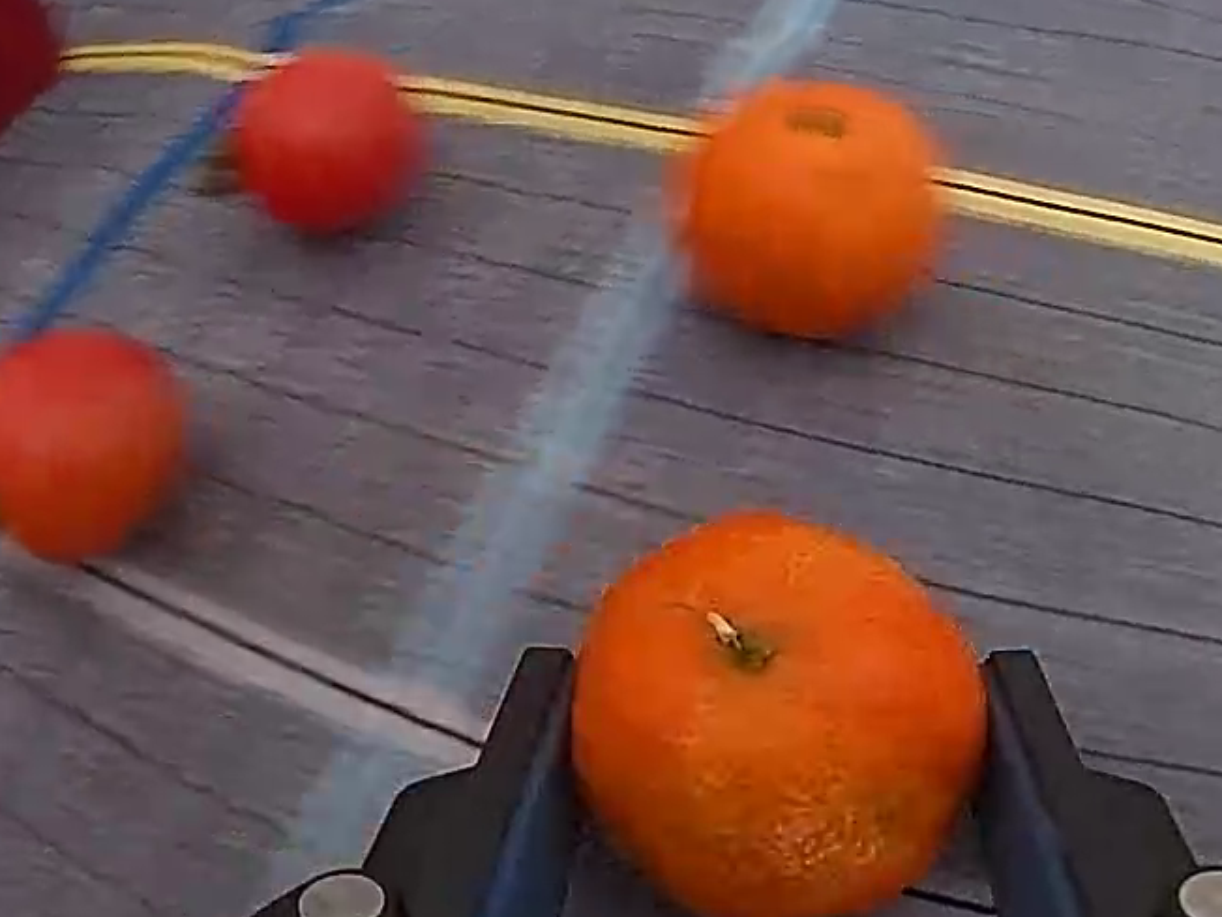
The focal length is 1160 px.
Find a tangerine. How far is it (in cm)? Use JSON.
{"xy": [778, 722], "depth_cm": 9.5}
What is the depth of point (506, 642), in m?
0.138
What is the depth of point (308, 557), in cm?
14.6
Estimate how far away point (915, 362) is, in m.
0.164
